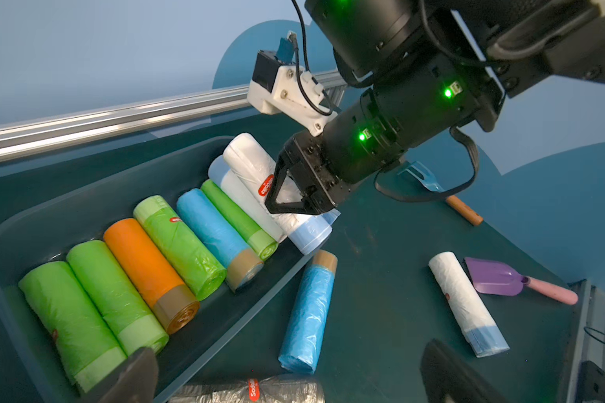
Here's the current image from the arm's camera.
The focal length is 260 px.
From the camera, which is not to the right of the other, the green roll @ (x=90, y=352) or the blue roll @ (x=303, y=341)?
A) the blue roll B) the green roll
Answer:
B
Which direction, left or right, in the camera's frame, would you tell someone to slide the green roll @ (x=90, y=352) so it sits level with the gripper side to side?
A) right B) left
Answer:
A
